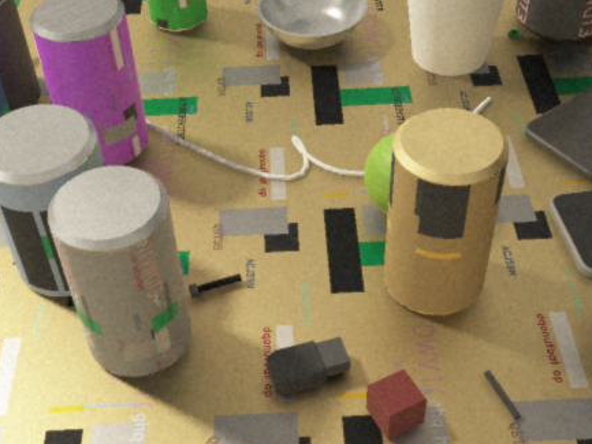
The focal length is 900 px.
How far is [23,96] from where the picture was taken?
735mm

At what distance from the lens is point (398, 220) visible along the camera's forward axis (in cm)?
53.9

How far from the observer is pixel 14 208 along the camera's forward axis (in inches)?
21.28

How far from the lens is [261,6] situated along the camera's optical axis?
797 millimetres

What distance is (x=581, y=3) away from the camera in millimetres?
762

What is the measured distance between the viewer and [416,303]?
574mm

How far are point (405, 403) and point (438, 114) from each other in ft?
0.557

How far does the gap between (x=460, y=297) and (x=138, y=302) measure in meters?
0.203

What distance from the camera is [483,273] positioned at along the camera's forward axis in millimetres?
570

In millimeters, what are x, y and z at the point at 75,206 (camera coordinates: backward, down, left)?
(-486, -8, 119)

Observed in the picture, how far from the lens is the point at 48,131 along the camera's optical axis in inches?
21.69

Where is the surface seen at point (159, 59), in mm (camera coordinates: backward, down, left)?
(-792, -142, 120)

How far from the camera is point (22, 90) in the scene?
73.1 centimetres

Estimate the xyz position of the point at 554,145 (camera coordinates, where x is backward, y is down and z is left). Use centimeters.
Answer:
(-68.4, -5.7, -19.5)
